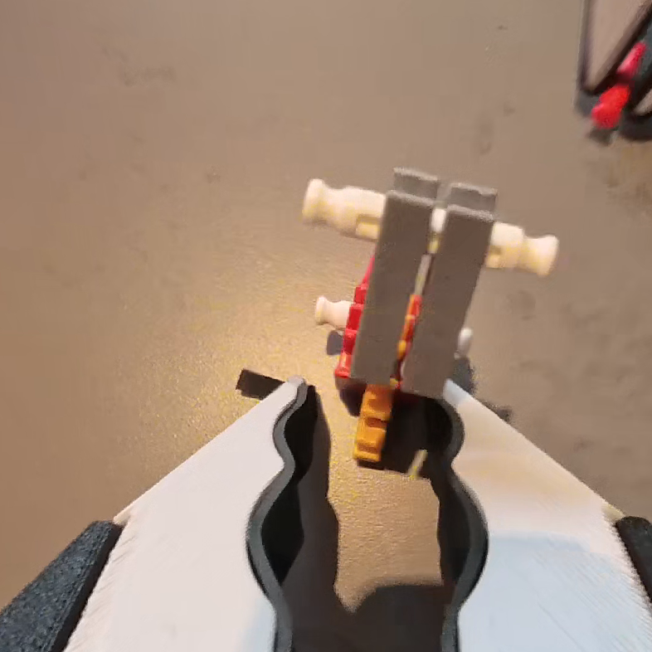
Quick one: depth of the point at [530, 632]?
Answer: The point at [530, 632] sits about 7.0 centimetres away.
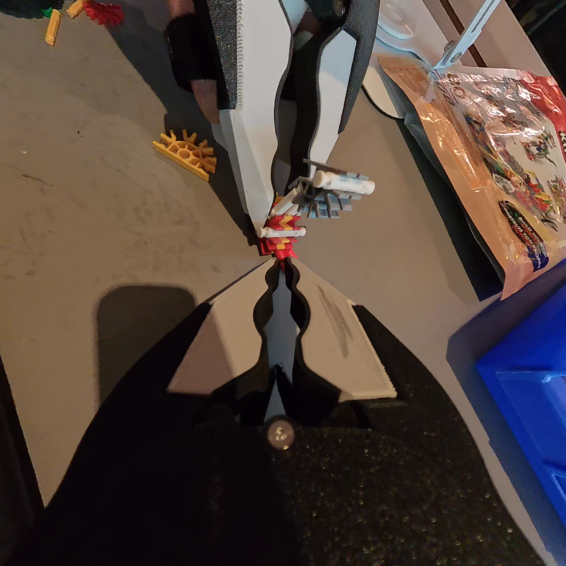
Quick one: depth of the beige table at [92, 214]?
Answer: The beige table at [92, 214] sits about 13.2 centimetres away.
